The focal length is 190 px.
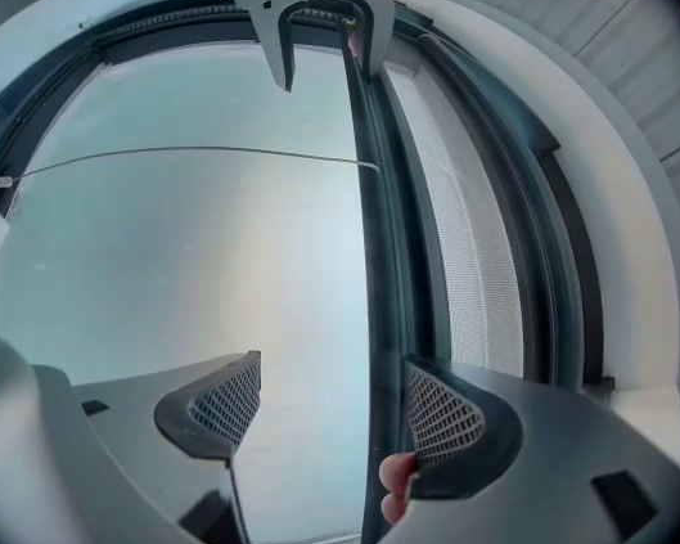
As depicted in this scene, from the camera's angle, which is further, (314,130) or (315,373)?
(314,130)

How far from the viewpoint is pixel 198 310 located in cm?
13.4

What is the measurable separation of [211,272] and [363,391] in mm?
167

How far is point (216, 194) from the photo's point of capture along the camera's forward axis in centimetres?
15.6

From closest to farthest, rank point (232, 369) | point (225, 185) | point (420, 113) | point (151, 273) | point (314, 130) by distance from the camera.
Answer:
point (232, 369)
point (151, 273)
point (225, 185)
point (314, 130)
point (420, 113)

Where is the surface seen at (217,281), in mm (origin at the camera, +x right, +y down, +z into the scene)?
(-101, 8, 143)

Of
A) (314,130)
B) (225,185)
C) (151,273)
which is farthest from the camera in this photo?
(314,130)

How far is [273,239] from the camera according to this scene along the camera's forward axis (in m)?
0.16

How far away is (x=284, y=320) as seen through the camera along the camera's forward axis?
15.3 cm

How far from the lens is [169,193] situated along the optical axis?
5.60 inches

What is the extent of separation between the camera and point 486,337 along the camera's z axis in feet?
0.67

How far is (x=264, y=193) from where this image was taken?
0.17 meters

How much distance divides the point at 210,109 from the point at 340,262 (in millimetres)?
258

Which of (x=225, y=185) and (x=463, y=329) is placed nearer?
(x=225, y=185)

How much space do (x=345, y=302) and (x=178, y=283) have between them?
146mm

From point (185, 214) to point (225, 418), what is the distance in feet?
0.56

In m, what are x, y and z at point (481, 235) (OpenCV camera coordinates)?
(0.183, -0.044, 0.220)

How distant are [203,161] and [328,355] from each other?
229 mm

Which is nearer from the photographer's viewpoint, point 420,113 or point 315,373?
point 315,373

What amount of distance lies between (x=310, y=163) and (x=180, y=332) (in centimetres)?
20.4

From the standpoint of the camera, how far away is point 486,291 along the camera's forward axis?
21.3cm

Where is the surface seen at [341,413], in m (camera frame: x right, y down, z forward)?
(0.003, 0.122, 0.149)

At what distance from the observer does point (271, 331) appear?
14.8 cm
